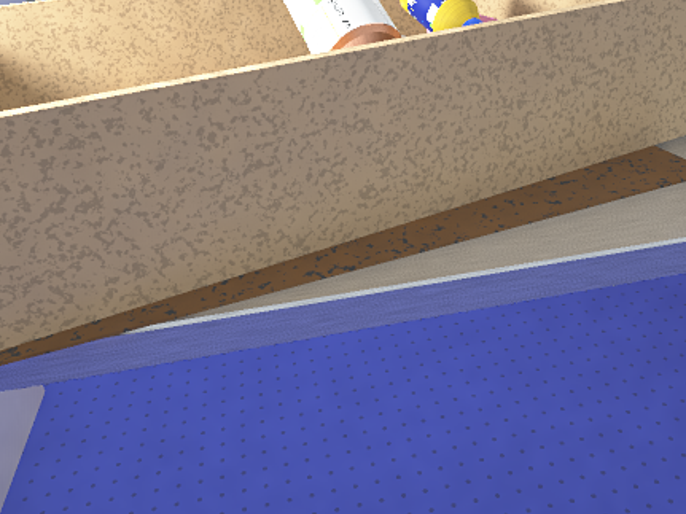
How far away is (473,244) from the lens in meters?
0.394

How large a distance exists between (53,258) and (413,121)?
21.8cm

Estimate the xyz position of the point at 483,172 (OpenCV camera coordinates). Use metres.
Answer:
(0.098, -0.059, 0.430)

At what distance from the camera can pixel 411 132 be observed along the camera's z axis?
15.32 inches

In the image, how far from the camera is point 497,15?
28.93 inches

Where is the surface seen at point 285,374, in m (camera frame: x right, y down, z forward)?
(-0.126, 0.260, 1.425)

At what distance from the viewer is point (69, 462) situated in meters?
1.272

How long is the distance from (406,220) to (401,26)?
0.451 meters

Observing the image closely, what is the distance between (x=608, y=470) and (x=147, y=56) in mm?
1022

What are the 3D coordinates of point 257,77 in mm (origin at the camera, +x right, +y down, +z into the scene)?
(-45, -96, 331)

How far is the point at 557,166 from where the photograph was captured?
1.504ft

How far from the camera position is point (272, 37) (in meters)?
0.717

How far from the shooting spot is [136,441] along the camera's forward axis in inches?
51.19

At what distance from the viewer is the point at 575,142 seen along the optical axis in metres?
0.455

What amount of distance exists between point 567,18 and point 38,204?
0.337 metres

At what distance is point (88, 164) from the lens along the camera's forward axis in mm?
316
